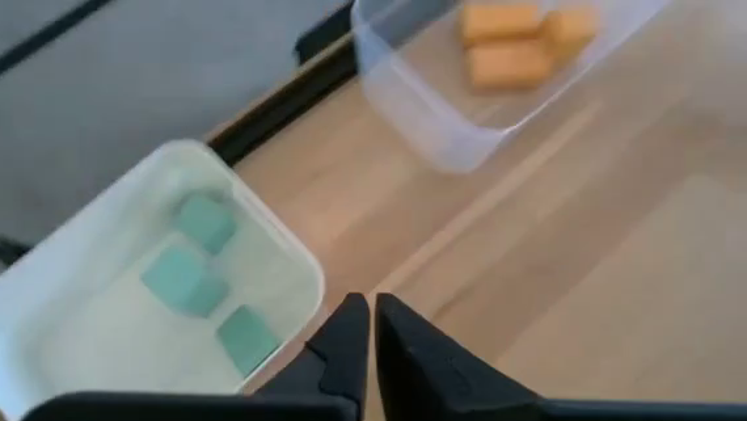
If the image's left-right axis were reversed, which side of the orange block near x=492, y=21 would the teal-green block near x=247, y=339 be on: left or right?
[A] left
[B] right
B
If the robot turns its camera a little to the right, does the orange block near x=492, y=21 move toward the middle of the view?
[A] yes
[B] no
A
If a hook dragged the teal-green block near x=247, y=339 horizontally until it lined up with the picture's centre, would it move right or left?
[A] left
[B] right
B
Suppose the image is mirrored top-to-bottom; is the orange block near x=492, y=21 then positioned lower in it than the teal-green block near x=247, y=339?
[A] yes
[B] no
A
